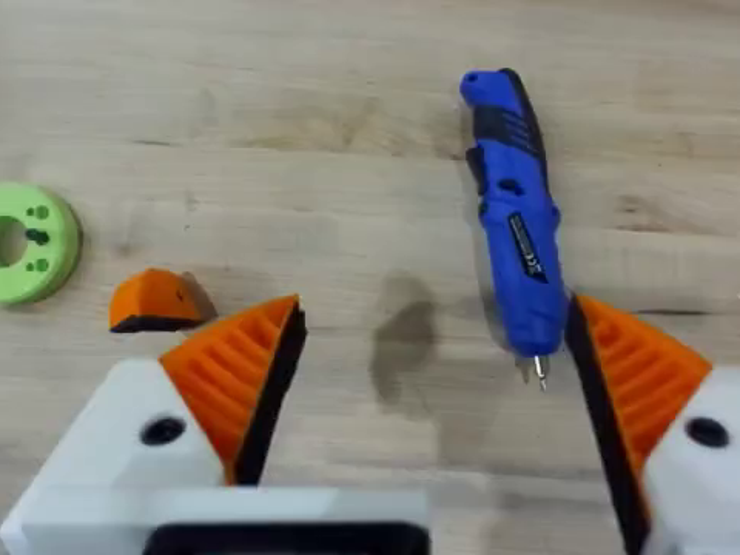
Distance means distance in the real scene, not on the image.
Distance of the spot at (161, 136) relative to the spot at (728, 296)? 44.2cm or so.
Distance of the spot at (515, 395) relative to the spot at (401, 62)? 26.6cm or so.
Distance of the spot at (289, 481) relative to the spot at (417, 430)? 9.9cm or so.
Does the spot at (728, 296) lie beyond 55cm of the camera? Nope.
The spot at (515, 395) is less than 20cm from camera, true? Nope.
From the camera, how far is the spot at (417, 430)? 40.6cm from the camera.
